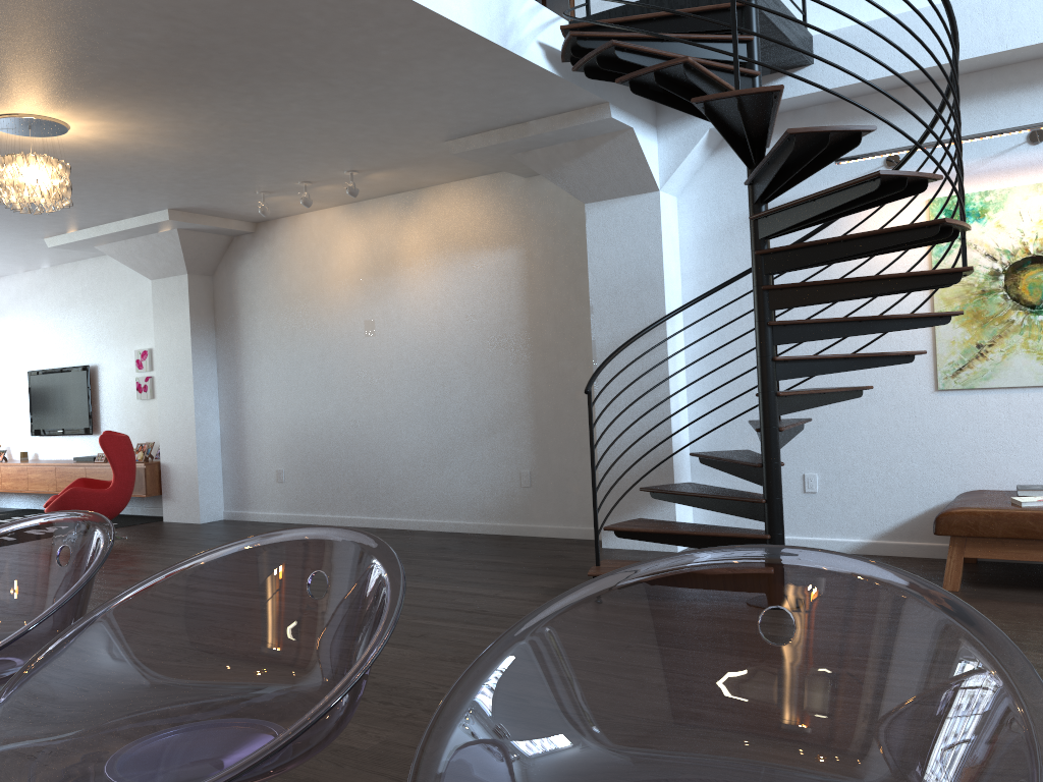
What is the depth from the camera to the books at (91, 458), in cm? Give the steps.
Opposite edges: (73, 459), (106, 459)
True size parallel to the image plane ≈ 39.0 cm
Size in pixels = 106 - 73 = 33 px
Focal length ≈ 900 px
Depth = focal length · true size / size in pixels = 900 · 39.0 / 33 = 1063.6 cm
